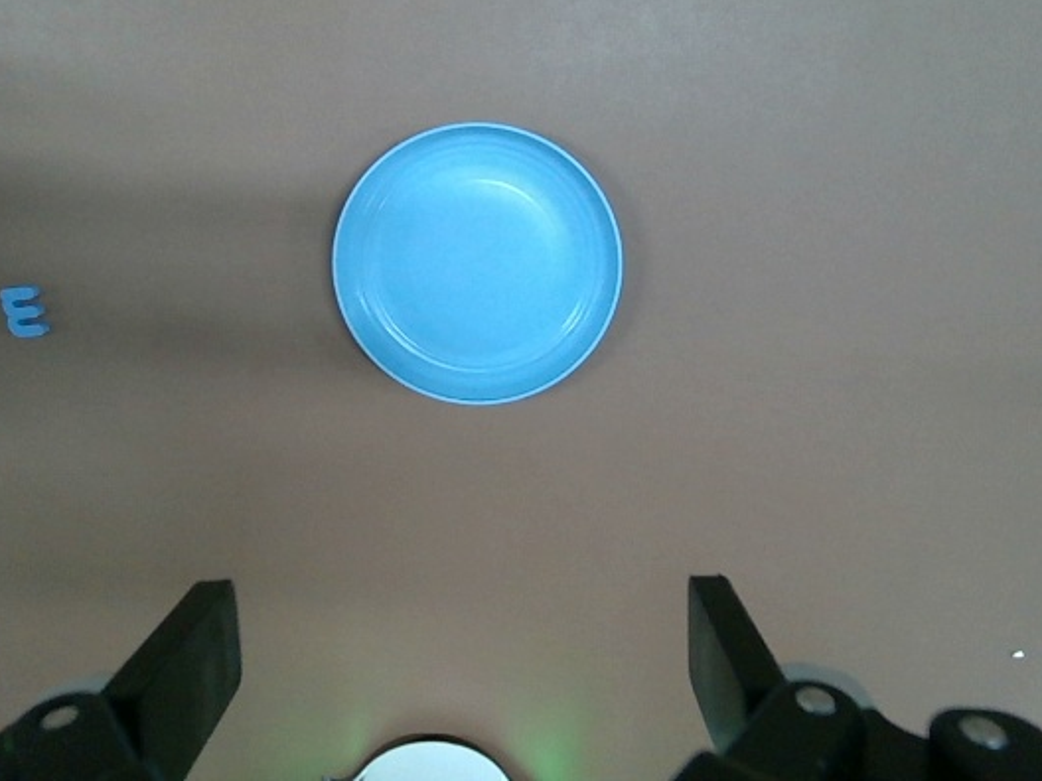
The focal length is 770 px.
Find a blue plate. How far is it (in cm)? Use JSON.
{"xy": [478, 239], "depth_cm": 53.4}
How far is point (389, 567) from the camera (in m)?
0.608
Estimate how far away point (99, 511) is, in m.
0.589
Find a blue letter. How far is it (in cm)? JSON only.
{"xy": [22, 316], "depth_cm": 54.0}
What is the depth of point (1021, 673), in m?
0.650
